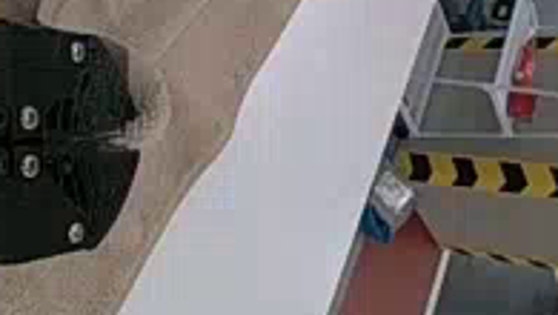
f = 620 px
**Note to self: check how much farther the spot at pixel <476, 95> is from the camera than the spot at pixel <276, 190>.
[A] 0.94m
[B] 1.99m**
B

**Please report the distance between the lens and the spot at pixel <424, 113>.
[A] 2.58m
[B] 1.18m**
A

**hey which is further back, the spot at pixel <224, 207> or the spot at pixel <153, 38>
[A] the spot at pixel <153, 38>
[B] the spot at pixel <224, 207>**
B

